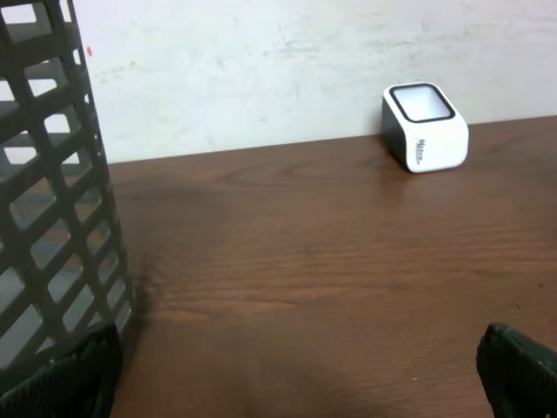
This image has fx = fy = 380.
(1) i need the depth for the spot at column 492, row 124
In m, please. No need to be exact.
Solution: About 0.62 m.
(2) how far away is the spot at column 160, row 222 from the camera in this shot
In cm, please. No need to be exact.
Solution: Roughly 46 cm from the viewpoint.
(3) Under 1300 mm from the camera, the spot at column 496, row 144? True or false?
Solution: true
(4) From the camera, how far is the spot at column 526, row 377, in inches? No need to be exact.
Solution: The camera is 3 in from the spot at column 526, row 377.
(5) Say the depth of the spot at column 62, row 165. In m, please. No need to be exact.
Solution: The depth is 0.19 m.
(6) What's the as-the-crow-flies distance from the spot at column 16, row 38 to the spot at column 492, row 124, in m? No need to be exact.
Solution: Close to 0.67 m.
